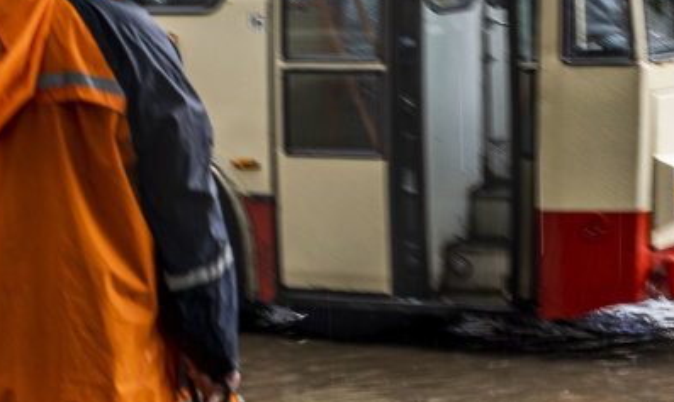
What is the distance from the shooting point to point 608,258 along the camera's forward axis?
8339 millimetres

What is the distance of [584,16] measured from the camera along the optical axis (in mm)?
8347

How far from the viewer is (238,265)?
903 centimetres

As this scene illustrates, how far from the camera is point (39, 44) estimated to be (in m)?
3.48

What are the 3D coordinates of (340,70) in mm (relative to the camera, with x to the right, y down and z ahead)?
(18, -624, 8740)

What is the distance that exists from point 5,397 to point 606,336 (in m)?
6.30

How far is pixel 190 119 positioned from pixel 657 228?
16.9 ft

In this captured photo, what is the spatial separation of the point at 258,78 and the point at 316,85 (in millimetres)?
311

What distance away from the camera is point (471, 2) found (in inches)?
336

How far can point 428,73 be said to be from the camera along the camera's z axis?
28.0 ft

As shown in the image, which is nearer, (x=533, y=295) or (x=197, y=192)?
(x=197, y=192)

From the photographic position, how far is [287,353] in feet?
29.9

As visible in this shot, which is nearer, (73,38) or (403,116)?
(73,38)

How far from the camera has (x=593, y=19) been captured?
27.4 feet

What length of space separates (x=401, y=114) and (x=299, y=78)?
1.91ft

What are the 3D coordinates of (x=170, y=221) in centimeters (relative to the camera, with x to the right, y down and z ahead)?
(-32, 4, 357)

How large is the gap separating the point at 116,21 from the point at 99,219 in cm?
39

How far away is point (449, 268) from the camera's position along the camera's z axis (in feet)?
28.5

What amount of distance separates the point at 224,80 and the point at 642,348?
2493mm

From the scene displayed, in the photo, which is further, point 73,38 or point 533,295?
point 533,295

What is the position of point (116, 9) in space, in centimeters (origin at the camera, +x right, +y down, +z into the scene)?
(-43, -37, 360)
